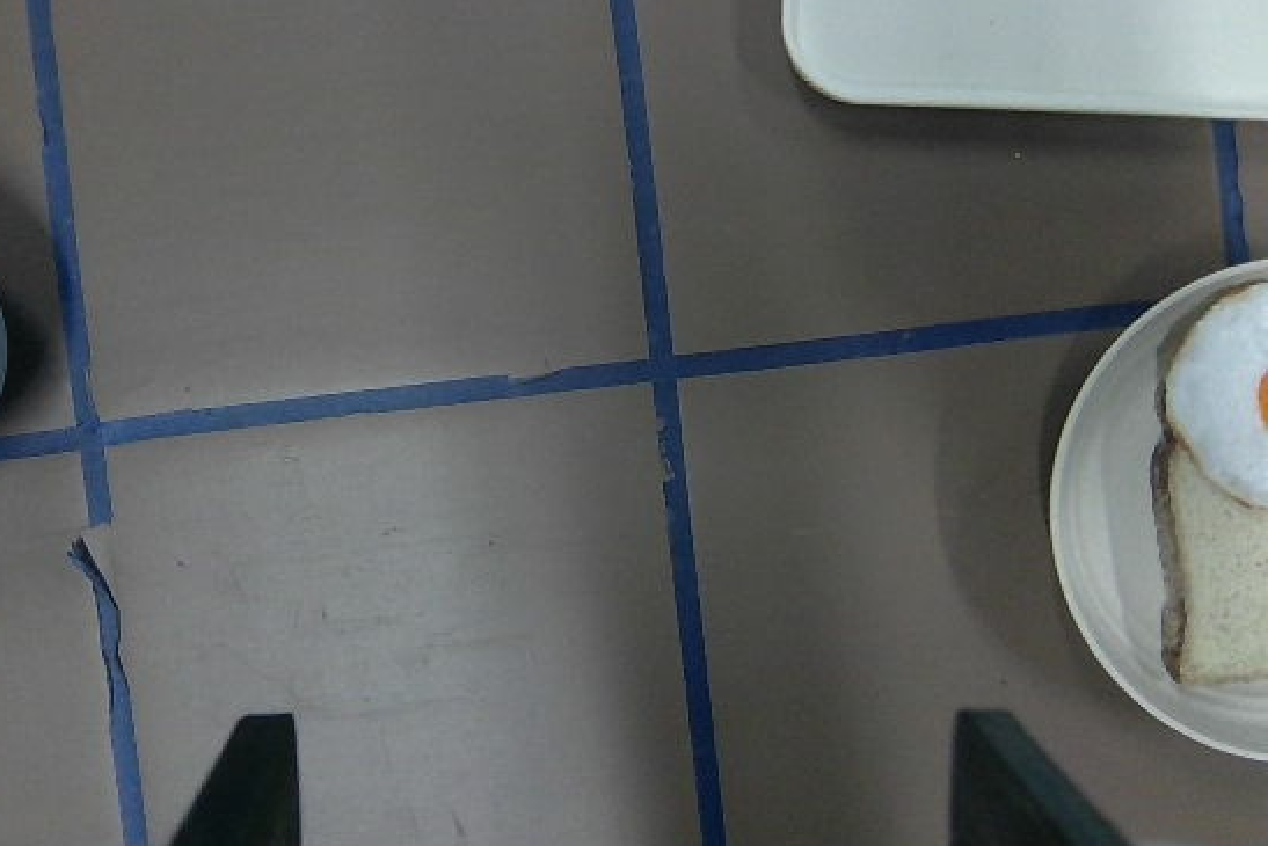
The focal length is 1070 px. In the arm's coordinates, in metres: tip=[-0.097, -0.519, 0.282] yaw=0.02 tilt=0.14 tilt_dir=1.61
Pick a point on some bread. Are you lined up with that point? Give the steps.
Bread: at (1213, 536)
Where the gripper would land: (572, 513)
Offset right in the image ≈ 0.252 m
Offset up in the image ≈ -0.012 m
Image right, in the arm's axes = (cos(yaw), sin(yaw)) = (cos(0.02), sin(0.02)) = (1.000, 0.020)
Image up, in the arm's axes = (-sin(yaw), cos(yaw)) = (-0.020, 1.000)
Move = offset right × image right + offset up × image up = 0.252 × (1.000, 0.020) + (-0.012) × (-0.020, 1.000) = (0.252, -0.007) m
Target = tip + move = (-0.097, -0.519) + (0.252, -0.007) = (0.155, -0.526) m
Length of the move = √(0.252² + (-0.007)²) = 0.252 m
Lined up (within 0.02 m)? 0.252 ≥ 0.02, so no
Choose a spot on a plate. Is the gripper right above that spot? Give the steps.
Plate: at (1106, 548)
Where the gripper would land: (572, 513)
Offset right in the image ≈ 0.217 m
Offset up in the image ≈ -0.018 m
Image right, in the arm's axes = (cos(yaw), sin(yaw)) = (cos(0.02), sin(0.02)) = (1.000, 0.020)
Image up, in the arm's axes = (-sin(yaw), cos(yaw)) = (-0.020, 1.000)
Move = offset right × image right + offset up × image up = 0.217 × (1.000, 0.020) + (-0.018) × (-0.020, 1.000) = (0.217, -0.014) m
Target = tip + move = (-0.097, -0.519) + (0.217, -0.014) = (0.120, -0.533) m
Length of the move = √(0.217² + (-0.014)²) = 0.217 m
Lined up (within 0.02 m)? 0.217 ≥ 0.02, so no
